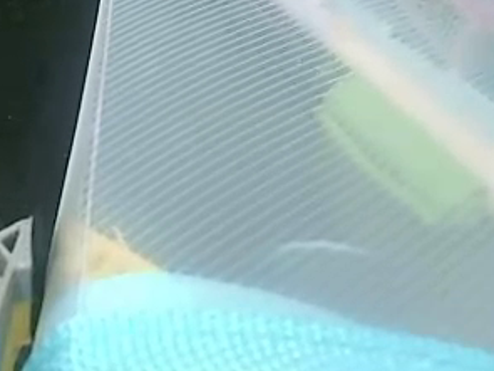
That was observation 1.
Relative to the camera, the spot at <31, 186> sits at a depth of 25.7 cm.
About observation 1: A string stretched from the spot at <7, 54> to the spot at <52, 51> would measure 1.6 cm.
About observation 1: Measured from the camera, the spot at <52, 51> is 25.7 cm away.
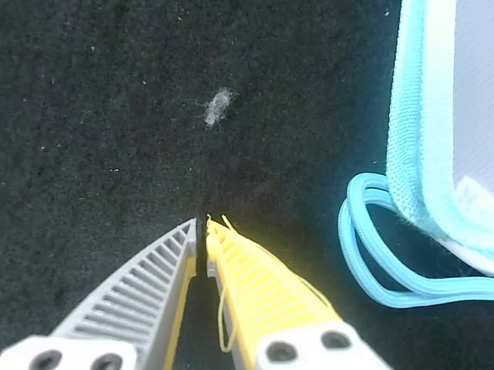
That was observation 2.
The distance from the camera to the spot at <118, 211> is 15.3 cm.
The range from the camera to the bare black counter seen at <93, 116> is 15.5 cm.
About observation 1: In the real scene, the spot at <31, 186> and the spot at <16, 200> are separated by 0.7 cm, point to point.
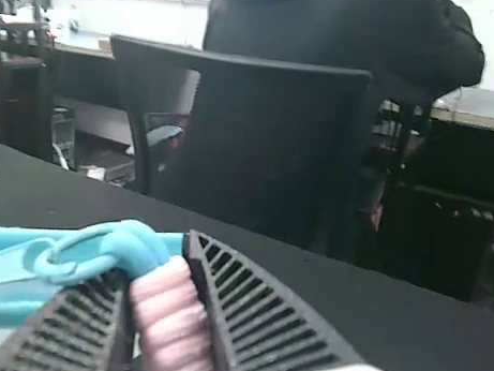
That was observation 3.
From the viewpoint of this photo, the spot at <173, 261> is 12.2 cm away.
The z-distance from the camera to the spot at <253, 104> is 70.5 cm.
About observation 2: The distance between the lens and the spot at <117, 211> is 15.3 cm.
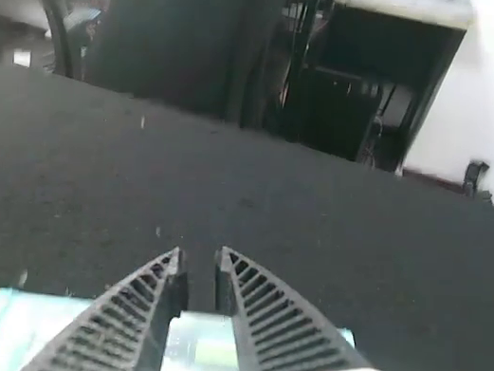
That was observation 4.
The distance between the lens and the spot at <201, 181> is 39.9 cm.
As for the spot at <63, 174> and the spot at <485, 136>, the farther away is the spot at <485, 136>.
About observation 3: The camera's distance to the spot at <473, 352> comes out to 39.7 cm.
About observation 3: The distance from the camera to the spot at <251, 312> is 10.3 cm.
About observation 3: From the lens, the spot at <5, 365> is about 8.5 cm away.
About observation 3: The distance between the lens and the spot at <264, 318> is 10.1 cm.
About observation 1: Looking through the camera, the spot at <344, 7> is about 22.5 cm away.
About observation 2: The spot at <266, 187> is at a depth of 15.6 cm.
